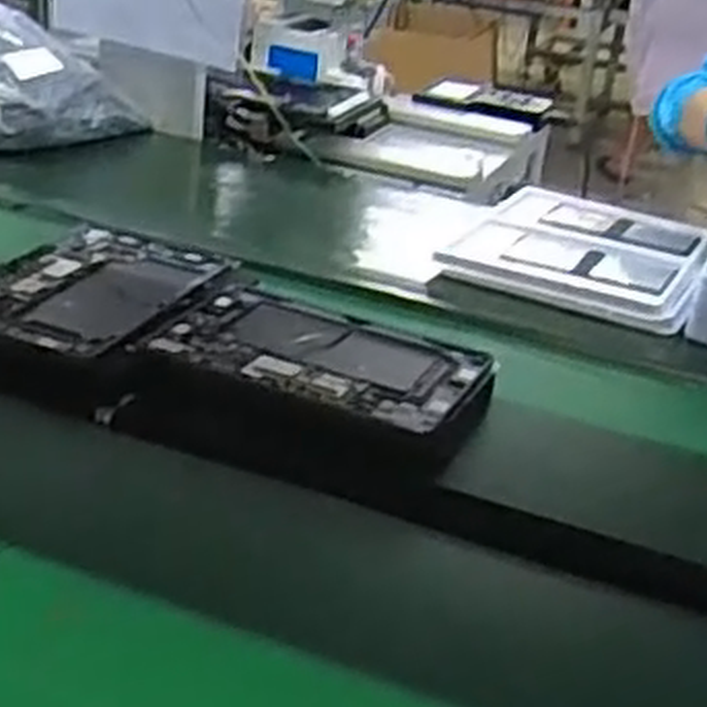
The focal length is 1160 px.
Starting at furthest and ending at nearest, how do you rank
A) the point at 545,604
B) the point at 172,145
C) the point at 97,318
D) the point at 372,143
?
the point at 372,143, the point at 172,145, the point at 97,318, the point at 545,604

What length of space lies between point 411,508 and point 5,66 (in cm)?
85.8

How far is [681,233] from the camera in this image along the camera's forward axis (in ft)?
4.544

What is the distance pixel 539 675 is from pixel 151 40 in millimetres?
1085

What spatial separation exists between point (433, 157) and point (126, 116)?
1.789 feet

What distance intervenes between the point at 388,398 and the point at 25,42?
828mm

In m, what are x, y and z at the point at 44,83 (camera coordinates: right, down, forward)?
(-0.386, -0.337, 1.438)

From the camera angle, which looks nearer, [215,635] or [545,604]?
[215,635]

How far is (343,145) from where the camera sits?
5.653 feet

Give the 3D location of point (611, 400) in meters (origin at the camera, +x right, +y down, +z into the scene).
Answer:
(0.238, 0.044, 1.083)

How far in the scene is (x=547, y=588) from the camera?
797 millimetres

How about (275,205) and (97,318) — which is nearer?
(97,318)

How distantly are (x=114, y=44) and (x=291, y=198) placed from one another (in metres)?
0.327

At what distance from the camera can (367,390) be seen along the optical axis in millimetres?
914

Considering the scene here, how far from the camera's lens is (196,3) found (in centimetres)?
152.0

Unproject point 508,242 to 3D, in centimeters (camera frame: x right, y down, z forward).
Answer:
(18.3, -13.2, 138.4)

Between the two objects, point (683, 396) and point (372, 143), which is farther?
point (372, 143)

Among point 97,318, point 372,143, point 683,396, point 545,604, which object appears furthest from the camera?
point 372,143

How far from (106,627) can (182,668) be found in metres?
0.054

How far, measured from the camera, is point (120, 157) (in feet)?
5.054

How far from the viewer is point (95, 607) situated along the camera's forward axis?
693 mm

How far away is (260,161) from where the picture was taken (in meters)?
1.593

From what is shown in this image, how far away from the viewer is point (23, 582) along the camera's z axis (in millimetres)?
700
